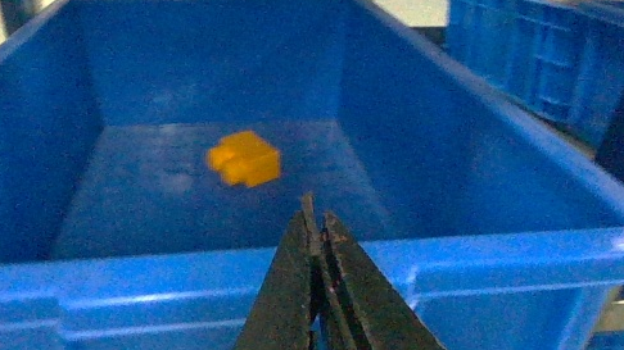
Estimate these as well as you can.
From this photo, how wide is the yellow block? 0.082 metres
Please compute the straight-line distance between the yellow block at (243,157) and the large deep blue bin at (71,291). 0.386 metres
